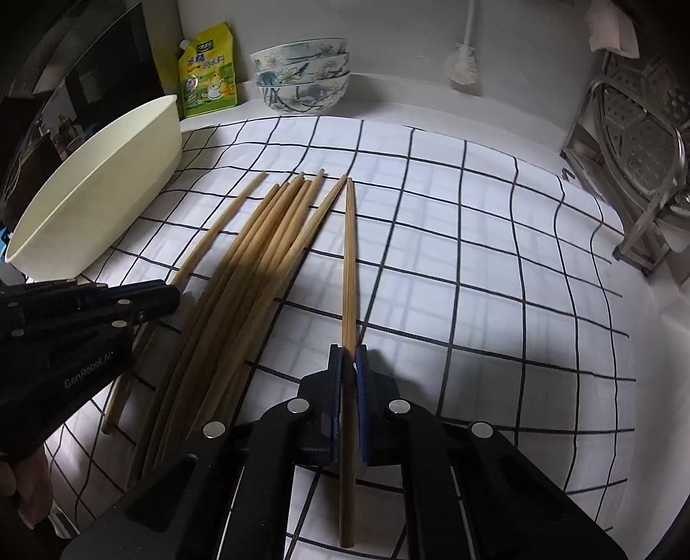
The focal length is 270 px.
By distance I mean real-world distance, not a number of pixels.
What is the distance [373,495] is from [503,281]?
0.470 ft

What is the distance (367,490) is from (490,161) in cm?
24.2

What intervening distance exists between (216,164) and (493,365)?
29.0 cm

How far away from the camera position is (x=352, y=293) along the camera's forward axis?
5.74 inches

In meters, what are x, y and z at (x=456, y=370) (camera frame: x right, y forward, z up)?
(0.056, 0.123, -0.039)

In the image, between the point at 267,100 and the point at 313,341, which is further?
the point at 267,100

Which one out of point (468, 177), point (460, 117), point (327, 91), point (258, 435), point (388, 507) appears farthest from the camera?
point (460, 117)

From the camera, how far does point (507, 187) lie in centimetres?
18.1

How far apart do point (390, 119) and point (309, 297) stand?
0.880 feet

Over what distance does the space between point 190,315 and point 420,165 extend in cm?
20.7

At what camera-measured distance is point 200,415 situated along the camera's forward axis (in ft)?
0.349

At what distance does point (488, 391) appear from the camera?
0.380ft

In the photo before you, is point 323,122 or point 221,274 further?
point 323,122

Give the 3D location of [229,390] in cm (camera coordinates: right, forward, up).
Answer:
(-5.8, 11.7, -4.8)

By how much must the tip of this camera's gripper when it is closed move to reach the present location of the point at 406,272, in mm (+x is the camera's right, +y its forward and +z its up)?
(34, 25, 49)

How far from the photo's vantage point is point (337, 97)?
254 millimetres

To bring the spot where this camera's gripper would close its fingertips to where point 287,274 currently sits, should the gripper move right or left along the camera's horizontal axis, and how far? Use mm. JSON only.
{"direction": "left", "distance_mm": 36}

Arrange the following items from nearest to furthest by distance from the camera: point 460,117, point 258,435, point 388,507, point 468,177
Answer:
1. point 258,435
2. point 388,507
3. point 468,177
4. point 460,117

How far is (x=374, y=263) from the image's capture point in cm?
15.8

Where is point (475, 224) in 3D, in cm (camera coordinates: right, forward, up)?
(9.6, 17.6, 5.2)

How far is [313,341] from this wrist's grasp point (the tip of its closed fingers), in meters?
0.022

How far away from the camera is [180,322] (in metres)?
0.138

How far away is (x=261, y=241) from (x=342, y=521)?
0.166 metres

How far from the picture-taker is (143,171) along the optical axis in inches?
6.50

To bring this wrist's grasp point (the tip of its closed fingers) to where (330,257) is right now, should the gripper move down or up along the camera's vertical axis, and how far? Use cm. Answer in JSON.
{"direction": "up", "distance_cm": 5.9}

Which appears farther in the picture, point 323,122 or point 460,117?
point 460,117

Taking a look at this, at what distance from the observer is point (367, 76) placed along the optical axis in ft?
0.953
